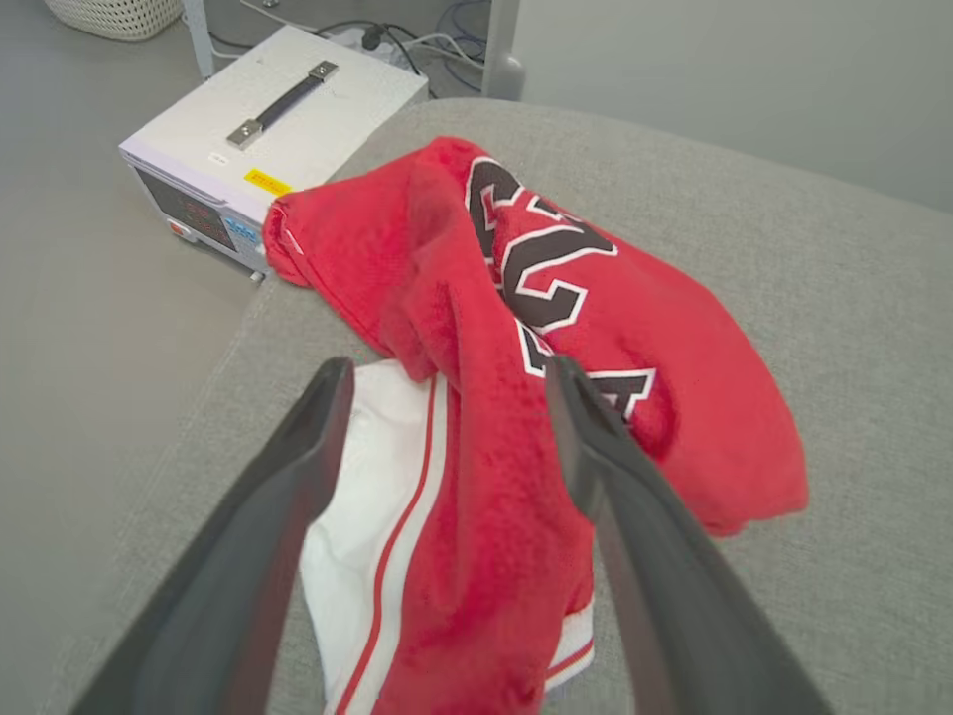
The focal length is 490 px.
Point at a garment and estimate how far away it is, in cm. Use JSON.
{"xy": [473, 279], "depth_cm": 16.1}
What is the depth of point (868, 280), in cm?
27.3
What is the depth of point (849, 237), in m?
0.293
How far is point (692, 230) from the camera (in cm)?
29.1
